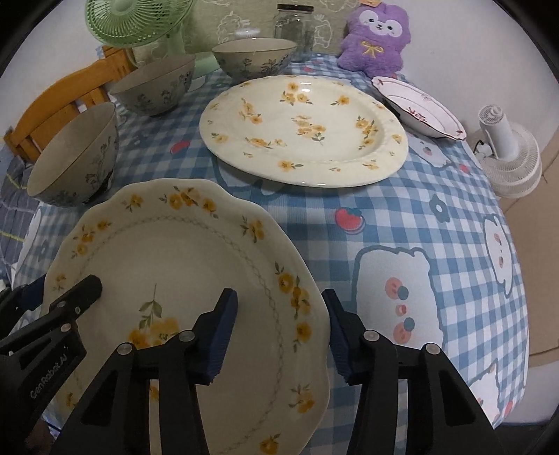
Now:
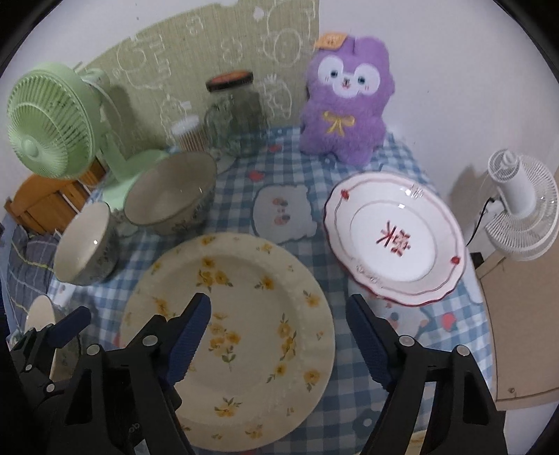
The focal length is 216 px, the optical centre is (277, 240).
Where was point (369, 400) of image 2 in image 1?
[433, 191]
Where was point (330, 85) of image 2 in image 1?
[368, 26]
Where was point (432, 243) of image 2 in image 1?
[441, 126]
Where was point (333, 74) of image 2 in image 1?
[370, 20]
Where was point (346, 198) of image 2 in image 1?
[382, 84]
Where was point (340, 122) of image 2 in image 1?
[373, 48]
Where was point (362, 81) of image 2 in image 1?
[390, 28]
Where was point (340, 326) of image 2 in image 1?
hidden
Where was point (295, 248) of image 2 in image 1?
hidden
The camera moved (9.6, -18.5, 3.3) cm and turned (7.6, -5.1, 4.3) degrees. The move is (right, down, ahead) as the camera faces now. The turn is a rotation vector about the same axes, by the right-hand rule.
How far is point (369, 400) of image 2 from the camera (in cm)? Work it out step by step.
Match in image 1: (433, 191)
Lens distortion: too large to triangulate
Depth by eye ≈ 14.0 cm
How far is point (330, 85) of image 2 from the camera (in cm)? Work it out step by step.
Match in image 1: (368, 26)
Lens distortion: too large to triangulate
Depth by eye ≈ 23.7 cm
